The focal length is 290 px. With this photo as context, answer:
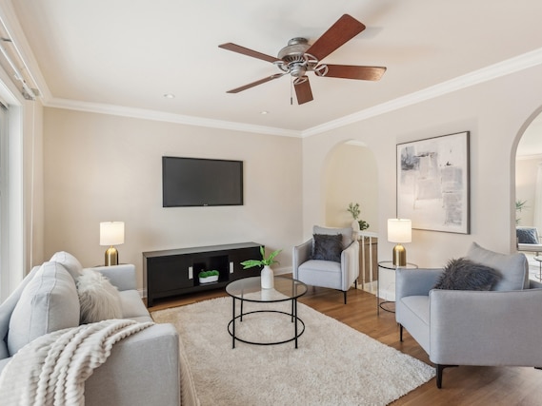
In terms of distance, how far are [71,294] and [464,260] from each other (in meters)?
2.75

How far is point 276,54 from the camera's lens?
2382 mm

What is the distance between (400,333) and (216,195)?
291 centimetres

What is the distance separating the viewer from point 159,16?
1871mm

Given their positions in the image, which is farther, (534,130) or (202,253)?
(534,130)

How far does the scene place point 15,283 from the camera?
7.55 ft

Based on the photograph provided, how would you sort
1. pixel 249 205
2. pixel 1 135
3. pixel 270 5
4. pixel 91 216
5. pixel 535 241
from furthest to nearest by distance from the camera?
pixel 535 241
pixel 249 205
pixel 91 216
pixel 1 135
pixel 270 5

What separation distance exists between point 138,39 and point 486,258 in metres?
3.14

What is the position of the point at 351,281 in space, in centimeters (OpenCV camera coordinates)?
(102, 100, 369)

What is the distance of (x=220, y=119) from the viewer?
4267mm

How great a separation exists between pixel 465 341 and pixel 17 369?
2.42 m

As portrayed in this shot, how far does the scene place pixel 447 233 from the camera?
10.3 ft

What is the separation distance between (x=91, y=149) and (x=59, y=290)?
8.95ft

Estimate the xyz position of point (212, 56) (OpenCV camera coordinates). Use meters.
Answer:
(-0.48, -1.21, 2.38)

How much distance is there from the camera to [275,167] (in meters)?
4.92

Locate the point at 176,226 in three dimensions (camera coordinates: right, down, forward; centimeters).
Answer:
(-134, 34, 408)

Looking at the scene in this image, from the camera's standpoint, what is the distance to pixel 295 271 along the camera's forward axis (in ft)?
12.8

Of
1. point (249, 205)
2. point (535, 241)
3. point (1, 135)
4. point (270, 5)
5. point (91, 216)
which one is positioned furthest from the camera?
point (535, 241)

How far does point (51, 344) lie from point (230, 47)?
69.8 inches

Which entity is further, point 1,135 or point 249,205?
point 249,205

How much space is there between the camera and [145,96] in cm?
330

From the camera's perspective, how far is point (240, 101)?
3481 mm

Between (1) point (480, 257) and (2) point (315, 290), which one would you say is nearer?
(1) point (480, 257)
